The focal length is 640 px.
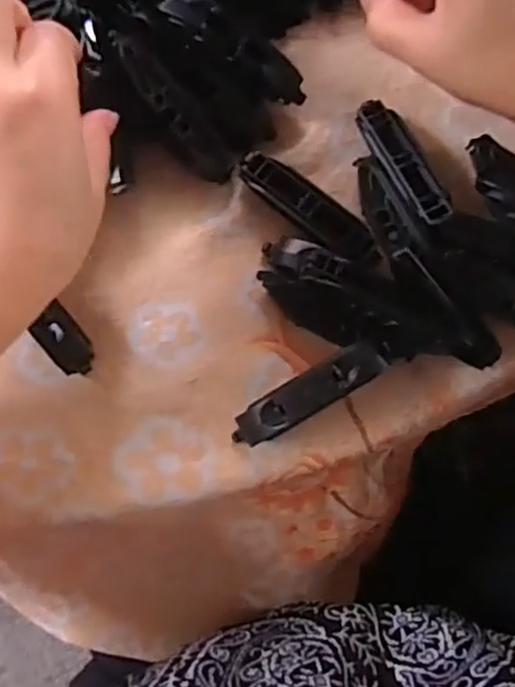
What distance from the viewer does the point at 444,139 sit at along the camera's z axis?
1.072 ft

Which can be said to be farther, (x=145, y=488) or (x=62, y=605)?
(x=62, y=605)

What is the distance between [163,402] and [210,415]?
23mm

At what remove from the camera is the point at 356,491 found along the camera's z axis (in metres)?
0.367

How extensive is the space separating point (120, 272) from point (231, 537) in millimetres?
158

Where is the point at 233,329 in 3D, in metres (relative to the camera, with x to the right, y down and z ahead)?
(-0.012, -0.007, 0.318)

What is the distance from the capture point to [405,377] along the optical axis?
31.3 centimetres

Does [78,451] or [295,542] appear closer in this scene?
[78,451]

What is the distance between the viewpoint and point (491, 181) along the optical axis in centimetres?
29.9

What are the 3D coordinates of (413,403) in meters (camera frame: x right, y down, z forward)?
(0.077, 0.029, 0.313)

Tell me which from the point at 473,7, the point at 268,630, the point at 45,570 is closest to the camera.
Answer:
the point at 473,7

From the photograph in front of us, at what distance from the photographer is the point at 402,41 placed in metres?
0.279

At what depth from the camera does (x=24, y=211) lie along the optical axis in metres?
0.223

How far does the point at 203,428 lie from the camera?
0.310 metres

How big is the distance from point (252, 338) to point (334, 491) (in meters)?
0.104

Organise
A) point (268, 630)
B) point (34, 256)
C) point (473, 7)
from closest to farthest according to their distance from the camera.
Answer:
point (34, 256), point (473, 7), point (268, 630)

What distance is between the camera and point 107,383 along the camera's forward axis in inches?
12.23

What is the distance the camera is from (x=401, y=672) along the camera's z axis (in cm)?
31.9

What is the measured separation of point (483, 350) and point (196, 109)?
0.181m

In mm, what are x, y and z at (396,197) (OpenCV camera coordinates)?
(68, -71, 307)

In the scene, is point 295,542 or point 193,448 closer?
point 193,448

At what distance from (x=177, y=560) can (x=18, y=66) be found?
27.4 cm

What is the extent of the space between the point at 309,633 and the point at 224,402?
0.431 feet
